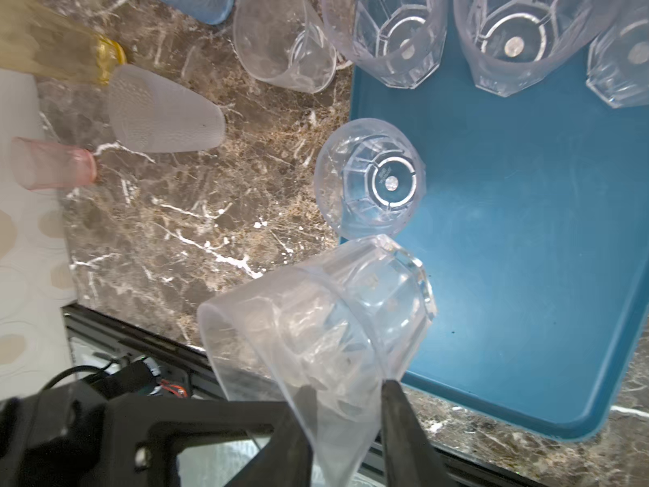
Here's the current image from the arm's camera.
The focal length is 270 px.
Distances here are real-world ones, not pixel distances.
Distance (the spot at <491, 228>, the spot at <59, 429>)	29.0cm
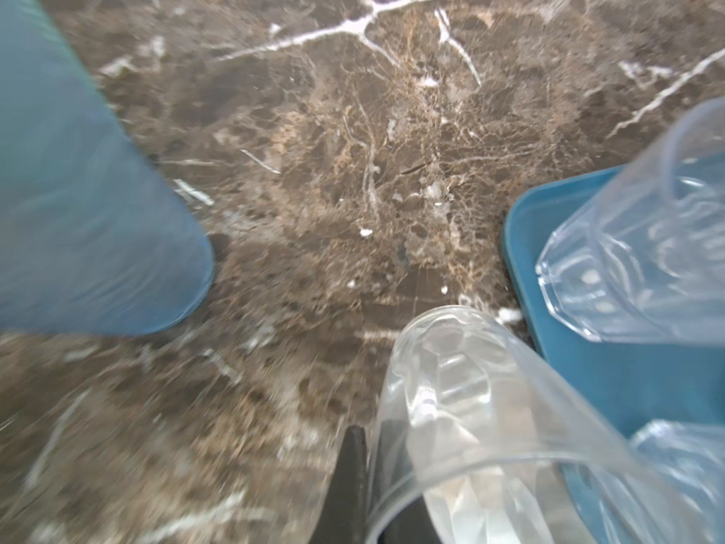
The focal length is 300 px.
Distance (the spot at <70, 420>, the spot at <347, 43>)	26.5cm
